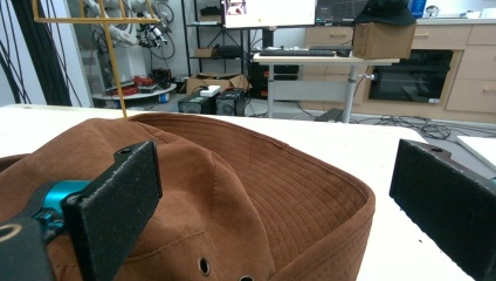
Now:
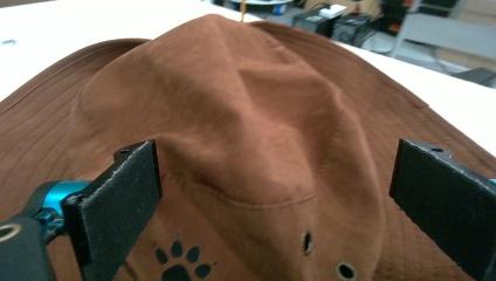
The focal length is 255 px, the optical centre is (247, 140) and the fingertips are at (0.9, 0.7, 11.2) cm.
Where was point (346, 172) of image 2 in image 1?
[231, 209]
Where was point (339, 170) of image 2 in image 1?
[226, 210]
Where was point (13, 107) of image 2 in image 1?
out of view
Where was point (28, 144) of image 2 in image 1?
out of view
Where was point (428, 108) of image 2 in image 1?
[288, 146]
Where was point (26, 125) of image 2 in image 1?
out of view
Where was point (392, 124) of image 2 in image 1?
[268, 166]
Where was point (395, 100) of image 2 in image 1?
[265, 147]
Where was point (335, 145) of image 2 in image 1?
[217, 192]
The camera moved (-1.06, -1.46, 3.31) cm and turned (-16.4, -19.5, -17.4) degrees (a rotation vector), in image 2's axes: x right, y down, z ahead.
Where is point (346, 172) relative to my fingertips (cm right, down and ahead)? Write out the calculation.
Same point in image 1: (231, 209)
Lens distortion: small
With the camera's turn undone = (231, 209) rotated by (16.4, 19.5, 17.4) degrees = (309, 141)
Parallax in x = 309 - 346 = -37 px
Pixels from centre = 309 - 247 = 62 px
Depth = (focal length × move right - pixels from centre × move ahead) / parallax = (255 × (-1.06) - 62 × 3.31) / (-37) = (-270.3 - 205.22) / (-37) = -475.52 / (-37) = 12.9 cm
Right of the camera = (x - centre x) × depth / focal length = (346 - 247) × 12.9 / 255 = 5.0 cm
Down from the camera = (y - centre y) × depth / focal length = (172 - 140) × 12.9 / 255 = 1.6 cm
Offset = (right, down, depth) - fingertips = (5.0, 1.6, 12.9) - (0.9, 0.7, 11.2) = (4.1, 0.9, 1.7) cm
Would closing now pinch that exact spot? maybe
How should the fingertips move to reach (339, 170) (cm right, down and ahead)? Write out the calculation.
Same point in image 1: (226, 210)
Lens distortion: small
With the camera's turn undone = (226, 210) rotated by (16.4, 19.5, 17.4) degrees = (304, 140)
Parallax in x = 304 - 339 = -35 px
Pixels from centre = 304 - 247 = 57 px
Depth = (focal length × move right - pixels from centre × move ahead) / parallax = (255 × (-1.06) - 57 × 3.31) / (-35) = (-270.3 - 188.67) / (-35) = -458.97 / (-35) = 13.1 cm
Right of the camera = (x - centre x) × depth / focal length = (339 - 247) × 13.1 / 255 = 4.7 cm
Down from the camera = (y - centre y) × depth / focal length = (170 - 140) × 13.1 / 255 = 1.5 cm
Offset = (right, down, depth) - fingertips = (4.7, 1.5, 13.1) - (0.9, 0.7, 11.2) = (3.8, 0.8, 1.9) cm
Would closing now pinch that exact spot? maybe
